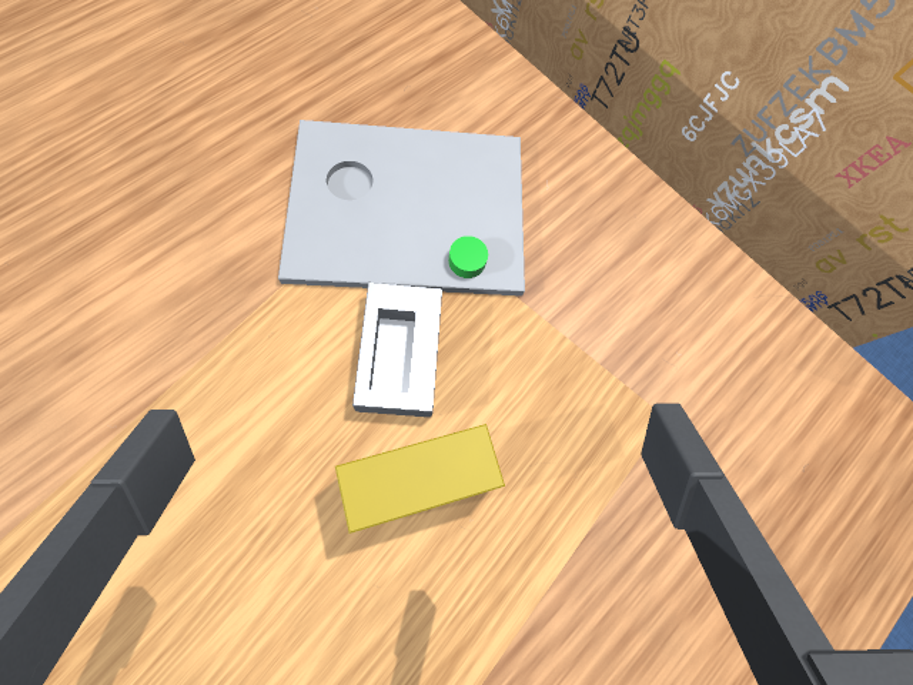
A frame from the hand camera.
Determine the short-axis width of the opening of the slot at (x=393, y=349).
2.1 centimeters

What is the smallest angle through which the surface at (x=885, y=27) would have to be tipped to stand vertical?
0 deg

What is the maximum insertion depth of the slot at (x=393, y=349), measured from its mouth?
1.6 centimeters

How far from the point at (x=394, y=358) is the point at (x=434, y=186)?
11.5 centimeters

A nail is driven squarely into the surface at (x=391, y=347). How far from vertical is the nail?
0 deg

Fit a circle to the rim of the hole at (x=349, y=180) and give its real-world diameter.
2.9 centimeters

